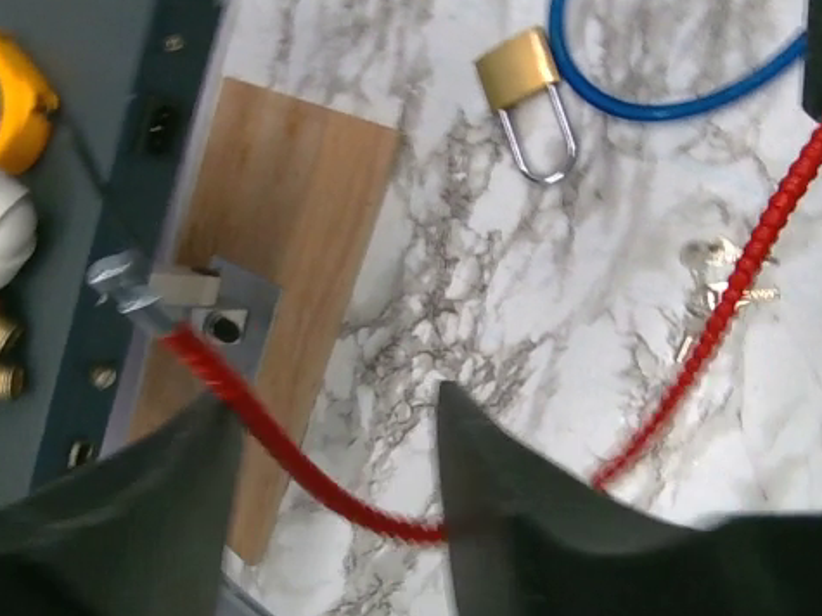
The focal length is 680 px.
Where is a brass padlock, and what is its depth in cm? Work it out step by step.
Pixel: (516, 70)
Edge pixels: (507, 40), (556, 183)
Span in the image = √((556 - 507)² + (183 - 40)²) = 151 px
Actual span ≈ 11.5 cm
Depth = focal length × actual span / span in the image = 680 × 11.5 / 151 = 51.8 cm
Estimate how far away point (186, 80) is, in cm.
32.4
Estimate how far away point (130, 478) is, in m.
0.086
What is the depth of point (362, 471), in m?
0.611
